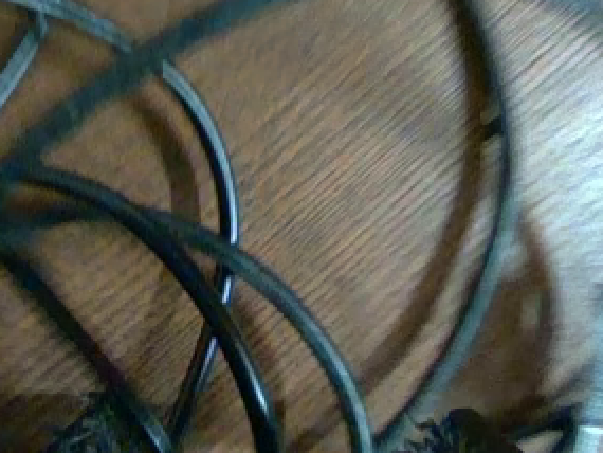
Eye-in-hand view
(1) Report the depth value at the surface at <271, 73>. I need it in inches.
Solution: 5.0 in
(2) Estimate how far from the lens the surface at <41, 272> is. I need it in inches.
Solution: 4.8 in
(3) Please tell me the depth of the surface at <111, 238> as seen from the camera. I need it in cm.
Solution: 12.3 cm
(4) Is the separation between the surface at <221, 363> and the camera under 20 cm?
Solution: yes
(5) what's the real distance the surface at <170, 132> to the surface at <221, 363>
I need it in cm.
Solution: 4.3 cm
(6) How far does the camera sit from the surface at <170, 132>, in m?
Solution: 0.123 m
